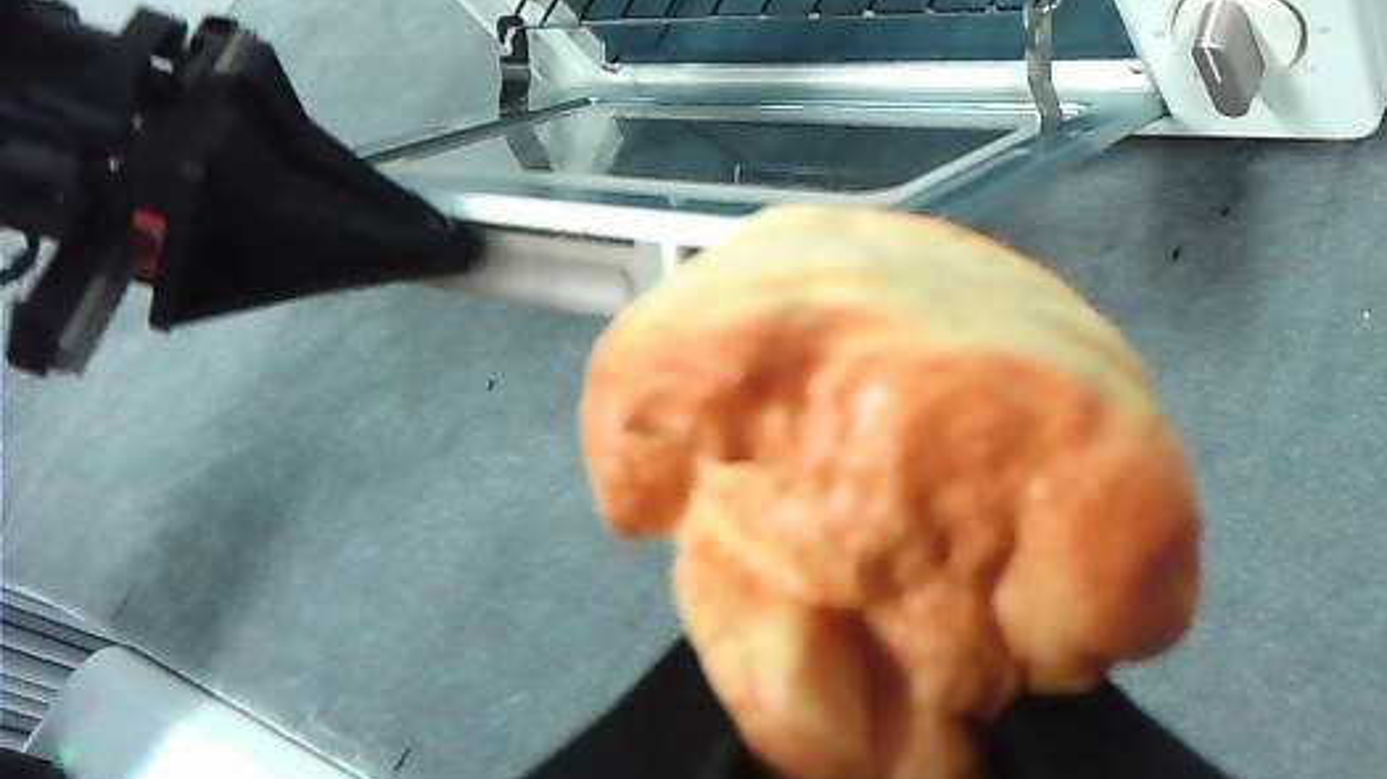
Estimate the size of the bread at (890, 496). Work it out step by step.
True size ≈ 4.3 cm
Edge pixels: (673, 276), (1079, 687)
Size in the image = √((1079 - 673)² + (687 - 276)²) = 578 px
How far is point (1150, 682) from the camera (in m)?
0.34
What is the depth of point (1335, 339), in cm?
36.5
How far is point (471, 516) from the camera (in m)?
0.49
